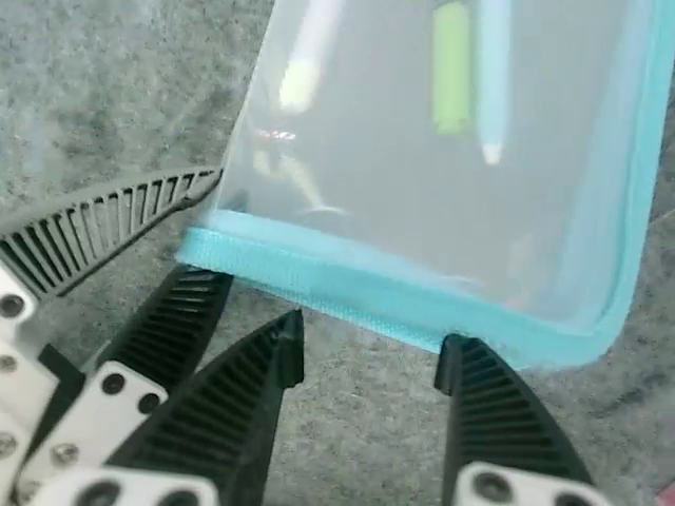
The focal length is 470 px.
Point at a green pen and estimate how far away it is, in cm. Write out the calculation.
Position in the image: (452, 63)
Endpoints: (432, 67), (470, 67)
Size in pixels = 470 − 432 = 38 px
Actual size ≈ 1.7 cm
Depth = focal length × actual size / size in pixels = 470 × 1.7 / 38 = 21.0 cm
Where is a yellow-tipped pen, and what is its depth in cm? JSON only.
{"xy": [304, 69], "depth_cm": 21.3}
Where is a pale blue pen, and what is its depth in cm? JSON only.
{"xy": [495, 89], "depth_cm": 21.9}
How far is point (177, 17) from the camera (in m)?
0.21
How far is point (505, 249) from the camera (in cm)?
22.9
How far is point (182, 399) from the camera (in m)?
0.09
